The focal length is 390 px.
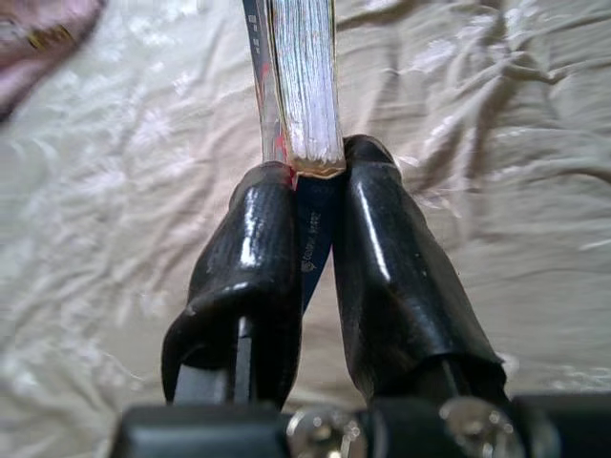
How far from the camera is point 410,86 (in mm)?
496

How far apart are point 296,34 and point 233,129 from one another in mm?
493

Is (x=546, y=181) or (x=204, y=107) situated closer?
(x=546, y=181)

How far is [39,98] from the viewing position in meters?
0.773

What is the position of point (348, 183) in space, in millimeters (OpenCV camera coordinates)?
(10, -9, 77)

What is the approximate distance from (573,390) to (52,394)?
19.87 inches

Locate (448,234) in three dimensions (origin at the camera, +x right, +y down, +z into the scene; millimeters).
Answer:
(146, 8, 380)

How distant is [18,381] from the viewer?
0.443m

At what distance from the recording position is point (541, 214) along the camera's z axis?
1.190 ft

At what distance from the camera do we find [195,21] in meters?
0.740

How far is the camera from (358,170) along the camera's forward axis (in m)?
0.078

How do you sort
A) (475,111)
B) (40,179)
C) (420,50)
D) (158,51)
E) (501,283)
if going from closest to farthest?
(501,283) < (475,111) < (420,50) < (40,179) < (158,51)

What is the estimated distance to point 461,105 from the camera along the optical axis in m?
0.448

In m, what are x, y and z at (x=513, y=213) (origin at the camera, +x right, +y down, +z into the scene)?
(0.208, -0.013, 0.372)

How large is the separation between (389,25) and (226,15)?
0.326m

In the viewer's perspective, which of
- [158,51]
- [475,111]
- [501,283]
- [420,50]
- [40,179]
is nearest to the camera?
[501,283]

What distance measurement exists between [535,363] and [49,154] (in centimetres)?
75.9

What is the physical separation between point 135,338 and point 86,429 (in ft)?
0.317

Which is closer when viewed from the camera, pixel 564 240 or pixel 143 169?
pixel 564 240

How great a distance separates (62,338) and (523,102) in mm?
608

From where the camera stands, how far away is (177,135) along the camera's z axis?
1.921ft

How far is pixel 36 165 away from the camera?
653 mm

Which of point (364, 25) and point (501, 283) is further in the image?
point (364, 25)
